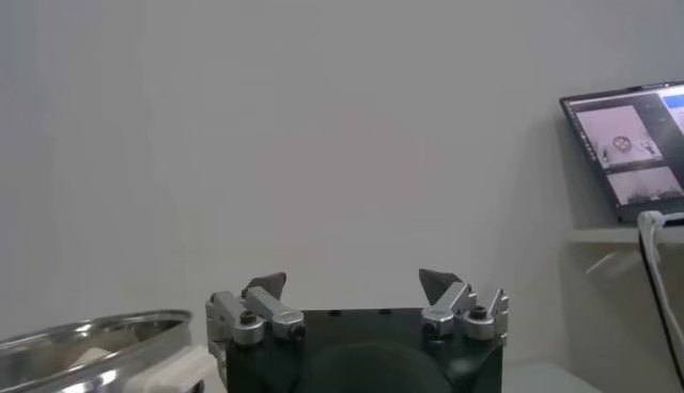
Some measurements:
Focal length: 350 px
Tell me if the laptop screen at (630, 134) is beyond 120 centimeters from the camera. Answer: no
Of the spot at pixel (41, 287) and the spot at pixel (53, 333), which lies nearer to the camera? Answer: The closer one is the spot at pixel (53, 333).
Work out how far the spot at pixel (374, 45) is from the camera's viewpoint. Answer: The spot at pixel (374, 45) sits about 65.1 centimeters away.
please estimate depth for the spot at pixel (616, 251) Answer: Estimated at 54.4 centimeters.
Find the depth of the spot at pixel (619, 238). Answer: Approximately 50.7 centimeters.
